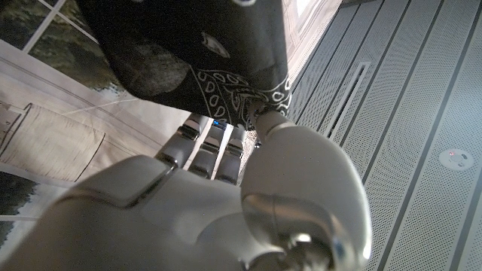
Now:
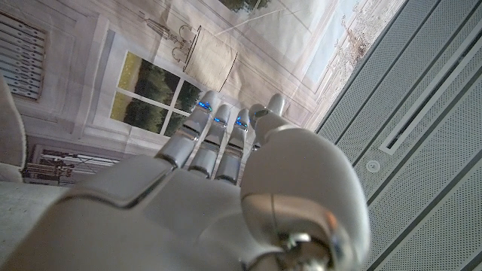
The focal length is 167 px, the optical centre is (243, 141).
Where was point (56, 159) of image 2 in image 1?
out of view
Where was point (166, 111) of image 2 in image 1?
out of view
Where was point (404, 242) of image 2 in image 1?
out of view
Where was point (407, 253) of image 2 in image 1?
out of view
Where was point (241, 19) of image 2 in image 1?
[107, 99]
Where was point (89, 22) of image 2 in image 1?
out of view
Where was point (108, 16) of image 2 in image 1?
out of view
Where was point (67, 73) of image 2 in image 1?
out of view
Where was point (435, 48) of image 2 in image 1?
[317, 120]
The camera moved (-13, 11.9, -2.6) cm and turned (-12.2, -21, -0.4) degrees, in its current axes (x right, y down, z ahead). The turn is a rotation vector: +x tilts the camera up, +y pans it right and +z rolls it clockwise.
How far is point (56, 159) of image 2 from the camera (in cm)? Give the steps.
Match in image 1: out of view, so can't triangulate
Depth ≈ 40.6 cm
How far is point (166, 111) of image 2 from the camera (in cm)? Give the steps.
Match in image 1: out of view, so can't triangulate
Depth ≈ 47.0 cm
